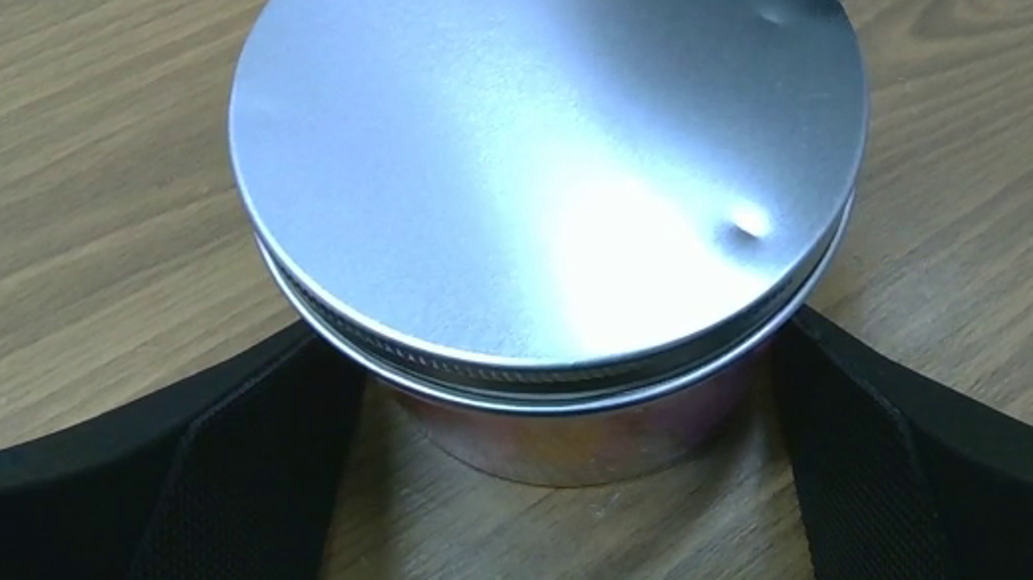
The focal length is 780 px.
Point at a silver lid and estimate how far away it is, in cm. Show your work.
Location: (547, 130)
Edge pixels: (231, 131), (865, 131)
Size in the image = 865 - 231 = 634 px
True size ~ 7.7 cm
Distance from the camera = focal length * true size / size in the image = 780 * 7.7 / 634 = 9.5 cm
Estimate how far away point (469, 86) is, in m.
0.10
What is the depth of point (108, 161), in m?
0.18
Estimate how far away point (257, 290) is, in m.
0.16
